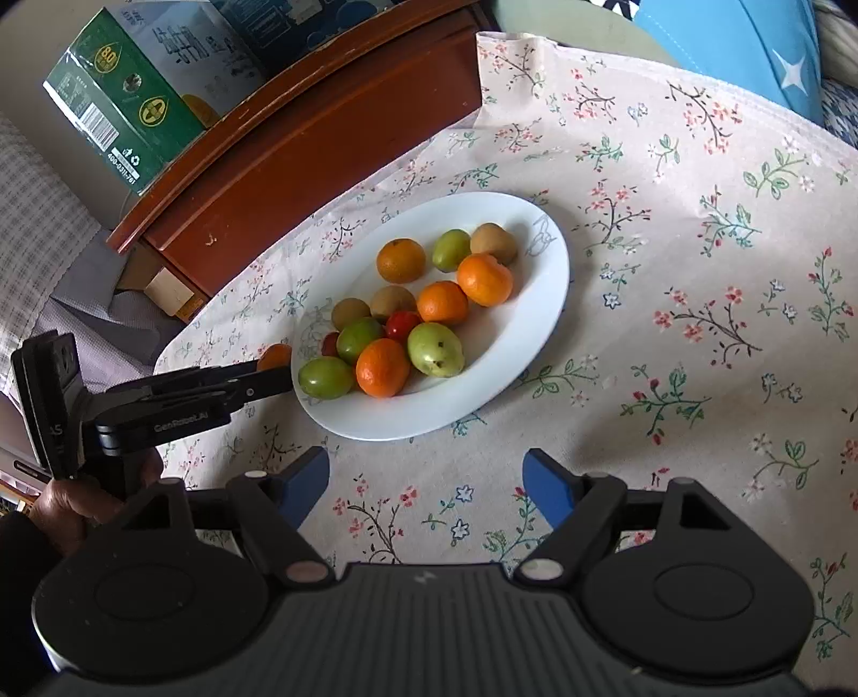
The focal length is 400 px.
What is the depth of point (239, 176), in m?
0.354
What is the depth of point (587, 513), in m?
0.073
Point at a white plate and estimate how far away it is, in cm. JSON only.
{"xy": [504, 337], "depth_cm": 21.3}
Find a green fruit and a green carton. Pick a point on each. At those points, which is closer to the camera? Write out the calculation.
Green fruit: at (436, 354), depth ≈ 20.7 cm
Green carton: at (129, 143), depth ≈ 27.5 cm
Depths: 20.7 < 27.5
Closer to the camera: green fruit
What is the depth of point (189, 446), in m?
0.327
